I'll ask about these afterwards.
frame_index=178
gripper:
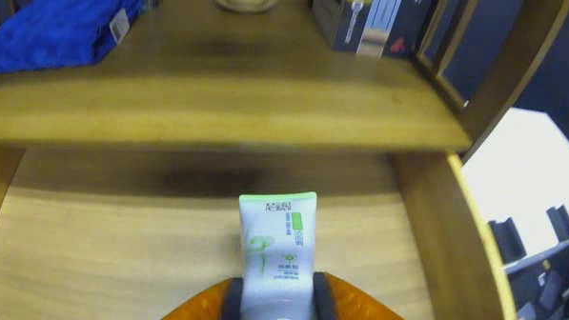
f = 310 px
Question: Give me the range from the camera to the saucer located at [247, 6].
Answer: approximately 40.6 centimeters

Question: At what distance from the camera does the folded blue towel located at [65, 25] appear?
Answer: approximately 26.2 centimeters

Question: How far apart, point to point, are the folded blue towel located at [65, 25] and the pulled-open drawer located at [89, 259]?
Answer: approximately 30.2 centimeters

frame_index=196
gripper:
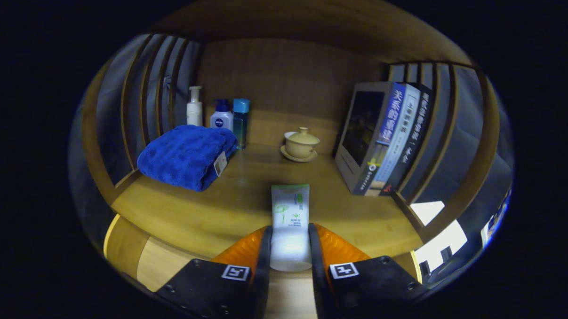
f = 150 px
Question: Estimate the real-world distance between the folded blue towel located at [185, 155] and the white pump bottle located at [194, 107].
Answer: approximately 21.0 centimeters

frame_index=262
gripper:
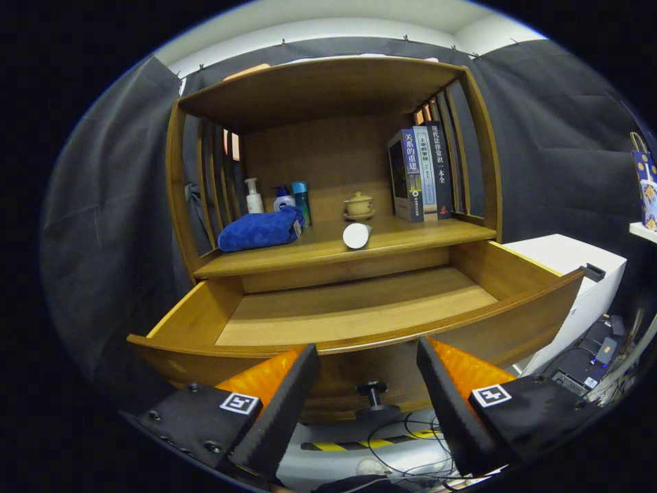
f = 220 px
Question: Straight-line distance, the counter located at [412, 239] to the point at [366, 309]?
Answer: approximately 16.4 centimeters

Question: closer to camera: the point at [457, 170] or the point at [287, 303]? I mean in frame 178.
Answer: the point at [287, 303]

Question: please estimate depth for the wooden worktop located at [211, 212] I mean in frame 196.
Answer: approximately 20.2 centimeters

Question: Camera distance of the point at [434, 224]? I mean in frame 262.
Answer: approximately 44.1 centimeters

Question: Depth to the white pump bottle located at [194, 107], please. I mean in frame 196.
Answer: approximately 35.4 centimeters

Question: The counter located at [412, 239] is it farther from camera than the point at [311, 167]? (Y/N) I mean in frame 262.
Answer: N

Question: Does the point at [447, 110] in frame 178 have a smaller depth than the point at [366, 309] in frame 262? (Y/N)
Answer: Y

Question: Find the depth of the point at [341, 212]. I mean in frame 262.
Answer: approximately 71.1 centimeters

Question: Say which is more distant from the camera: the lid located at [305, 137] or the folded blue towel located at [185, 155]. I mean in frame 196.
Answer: the lid

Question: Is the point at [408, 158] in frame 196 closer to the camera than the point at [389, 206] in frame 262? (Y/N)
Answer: Y

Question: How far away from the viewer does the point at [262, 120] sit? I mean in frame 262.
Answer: approximately 56.4 centimeters

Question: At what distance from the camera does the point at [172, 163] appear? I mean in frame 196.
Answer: approximately 21.6 centimeters

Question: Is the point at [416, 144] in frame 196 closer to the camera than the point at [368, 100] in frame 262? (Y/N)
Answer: Y

